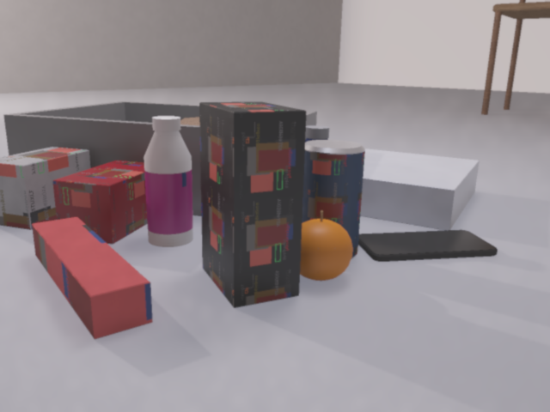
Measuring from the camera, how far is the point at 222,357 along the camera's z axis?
1.158ft

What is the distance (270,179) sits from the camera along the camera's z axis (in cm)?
40.5

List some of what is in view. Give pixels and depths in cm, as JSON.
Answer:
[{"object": "can", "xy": [334, 184], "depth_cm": 49.5}, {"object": "bottle", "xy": [168, 185], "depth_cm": 53.9}, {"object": "box", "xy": [105, 198], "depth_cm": 54.9}]

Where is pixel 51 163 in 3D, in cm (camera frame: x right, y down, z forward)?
(-28.0, -5.3, 62.4)

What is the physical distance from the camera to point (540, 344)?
37.9 cm

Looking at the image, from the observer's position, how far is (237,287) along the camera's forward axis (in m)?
0.419

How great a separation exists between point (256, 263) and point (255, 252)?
0.010 metres

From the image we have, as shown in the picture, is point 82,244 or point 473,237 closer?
point 82,244

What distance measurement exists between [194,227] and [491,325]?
36.1 centimetres

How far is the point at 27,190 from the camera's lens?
1.941 feet

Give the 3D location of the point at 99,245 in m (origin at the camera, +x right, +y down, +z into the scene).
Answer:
(-0.162, 0.037, 0.458)

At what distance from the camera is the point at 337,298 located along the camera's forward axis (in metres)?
0.446

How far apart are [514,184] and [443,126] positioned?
892 millimetres

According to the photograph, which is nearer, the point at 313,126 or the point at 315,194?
the point at 315,194

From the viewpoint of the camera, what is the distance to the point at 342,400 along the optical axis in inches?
12.24

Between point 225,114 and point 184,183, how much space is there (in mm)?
172

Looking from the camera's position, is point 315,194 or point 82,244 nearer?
point 82,244

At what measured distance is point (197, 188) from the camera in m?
0.662
